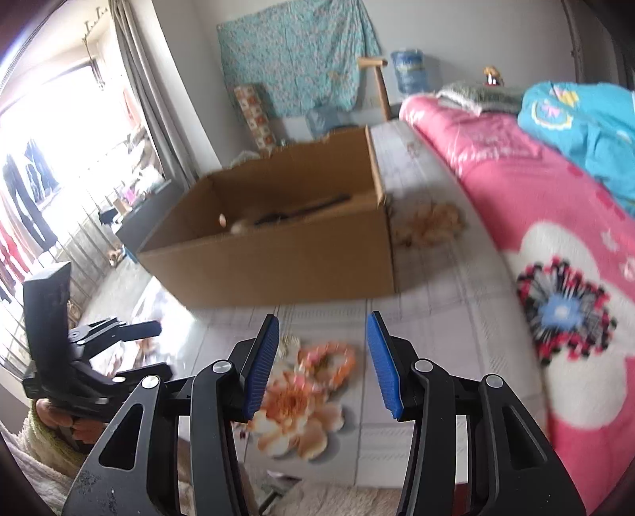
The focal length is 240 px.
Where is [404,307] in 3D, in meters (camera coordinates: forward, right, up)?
(0.225, 0.077, -0.044)

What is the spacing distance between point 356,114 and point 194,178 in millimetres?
1435

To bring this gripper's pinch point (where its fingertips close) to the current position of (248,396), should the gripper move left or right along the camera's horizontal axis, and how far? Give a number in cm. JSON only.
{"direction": "left", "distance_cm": 2.5}

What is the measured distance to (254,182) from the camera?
38.8 cm

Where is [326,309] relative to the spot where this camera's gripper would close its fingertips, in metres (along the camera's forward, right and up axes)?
(0.127, 0.001, -0.013)

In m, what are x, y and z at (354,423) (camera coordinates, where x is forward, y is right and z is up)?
(0.166, 0.024, -0.130)

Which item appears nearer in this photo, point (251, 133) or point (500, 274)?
point (500, 274)

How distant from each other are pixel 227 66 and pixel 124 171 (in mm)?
1300

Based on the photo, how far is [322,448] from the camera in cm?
15.5

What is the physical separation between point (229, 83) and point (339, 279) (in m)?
2.28

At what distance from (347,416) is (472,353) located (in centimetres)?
11.3

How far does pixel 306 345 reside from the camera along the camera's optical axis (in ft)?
0.76

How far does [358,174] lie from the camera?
361 mm

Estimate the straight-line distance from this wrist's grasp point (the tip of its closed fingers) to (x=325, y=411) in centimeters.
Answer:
10.3

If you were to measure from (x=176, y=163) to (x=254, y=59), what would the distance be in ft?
3.56

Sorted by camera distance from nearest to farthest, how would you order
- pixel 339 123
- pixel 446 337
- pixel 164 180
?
1. pixel 446 337
2. pixel 164 180
3. pixel 339 123

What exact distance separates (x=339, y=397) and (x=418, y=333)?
0.09m

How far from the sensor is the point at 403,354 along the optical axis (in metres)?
0.08

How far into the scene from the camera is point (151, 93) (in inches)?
44.41

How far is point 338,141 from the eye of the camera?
1.077ft

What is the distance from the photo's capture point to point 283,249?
20.1 centimetres

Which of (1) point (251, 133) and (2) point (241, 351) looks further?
(1) point (251, 133)

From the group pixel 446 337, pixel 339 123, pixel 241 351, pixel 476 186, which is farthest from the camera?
pixel 339 123

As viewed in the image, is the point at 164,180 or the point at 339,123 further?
the point at 339,123

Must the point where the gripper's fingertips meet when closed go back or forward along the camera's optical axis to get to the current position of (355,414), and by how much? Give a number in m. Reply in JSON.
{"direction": "forward", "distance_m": 0.042}

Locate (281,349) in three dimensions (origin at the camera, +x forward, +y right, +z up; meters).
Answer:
(0.235, -0.043, -0.089)

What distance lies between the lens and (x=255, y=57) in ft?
4.72
